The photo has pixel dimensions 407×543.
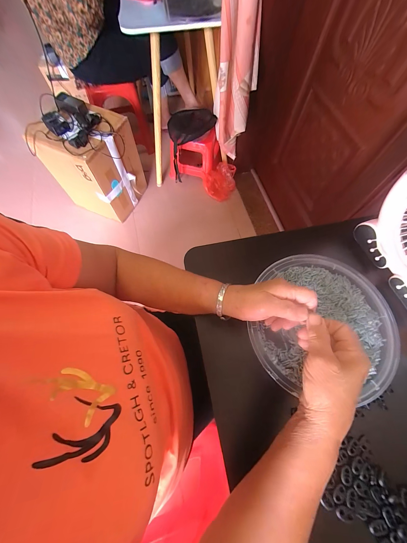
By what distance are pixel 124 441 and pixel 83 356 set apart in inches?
3.53

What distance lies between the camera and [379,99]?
0.649 meters

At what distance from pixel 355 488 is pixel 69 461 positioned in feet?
1.144

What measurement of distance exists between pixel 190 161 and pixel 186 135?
396 millimetres

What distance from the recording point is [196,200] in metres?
1.452

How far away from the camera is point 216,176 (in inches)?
54.07

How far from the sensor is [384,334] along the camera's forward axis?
349 mm

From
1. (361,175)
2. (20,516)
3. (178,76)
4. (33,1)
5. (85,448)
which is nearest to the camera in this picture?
(20,516)

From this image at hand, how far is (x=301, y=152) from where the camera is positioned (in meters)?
1.077

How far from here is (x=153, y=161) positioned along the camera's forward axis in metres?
1.554

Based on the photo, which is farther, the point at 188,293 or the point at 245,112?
the point at 245,112

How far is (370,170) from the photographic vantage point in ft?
2.422

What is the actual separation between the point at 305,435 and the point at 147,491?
0.532 ft

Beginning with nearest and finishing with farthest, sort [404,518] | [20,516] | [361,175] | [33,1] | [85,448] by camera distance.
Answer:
[20,516] < [85,448] < [404,518] < [361,175] < [33,1]

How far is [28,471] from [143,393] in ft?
0.363

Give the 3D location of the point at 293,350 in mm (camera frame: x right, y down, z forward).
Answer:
(143, 126, 341)

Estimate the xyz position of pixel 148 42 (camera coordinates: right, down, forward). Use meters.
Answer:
(-0.248, -1.028, 0.961)

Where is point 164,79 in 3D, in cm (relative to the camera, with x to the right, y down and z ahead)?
(-24.6, -121.1, 134.8)

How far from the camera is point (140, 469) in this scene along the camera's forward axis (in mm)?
201

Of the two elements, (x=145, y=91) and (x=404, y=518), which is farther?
(x=145, y=91)

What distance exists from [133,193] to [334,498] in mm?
1410

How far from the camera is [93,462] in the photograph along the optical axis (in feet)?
0.583

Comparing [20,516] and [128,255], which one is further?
[128,255]
